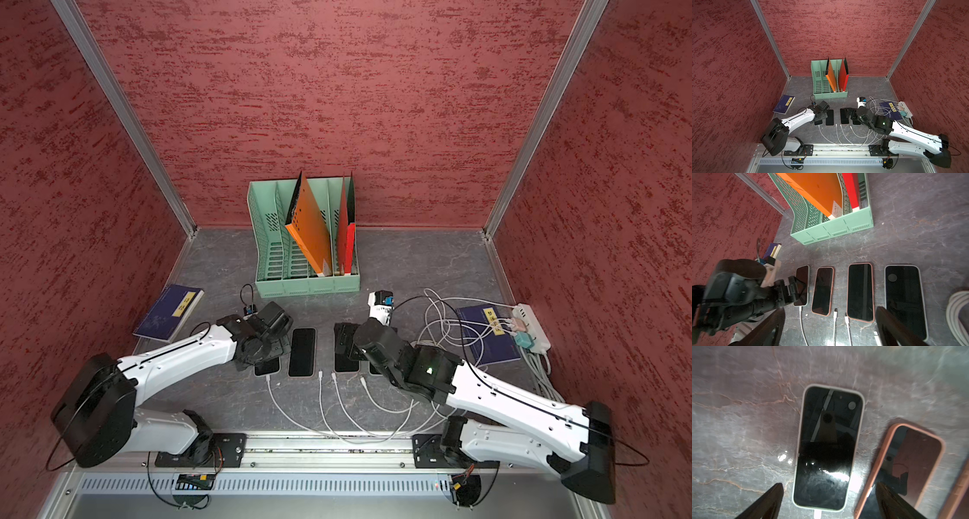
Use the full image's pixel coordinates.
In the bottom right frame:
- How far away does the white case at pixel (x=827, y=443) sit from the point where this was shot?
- 12.2 cm, roughly.
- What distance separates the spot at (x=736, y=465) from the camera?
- 13.1 cm or so.
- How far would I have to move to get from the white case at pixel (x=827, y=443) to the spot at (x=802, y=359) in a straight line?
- Estimated: 10.1 cm.
